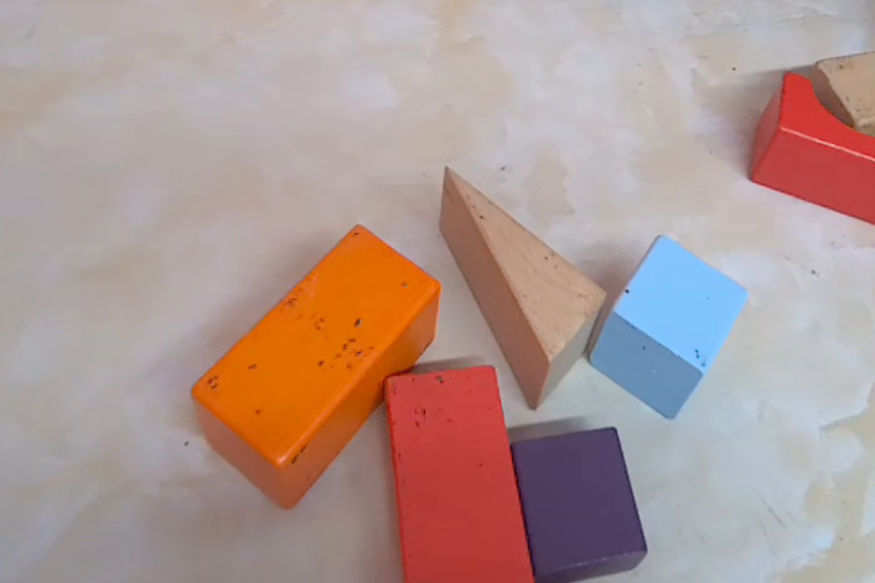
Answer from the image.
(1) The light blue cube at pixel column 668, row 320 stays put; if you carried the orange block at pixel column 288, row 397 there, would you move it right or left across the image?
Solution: Right.
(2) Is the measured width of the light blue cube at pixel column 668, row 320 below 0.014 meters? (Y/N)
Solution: N.
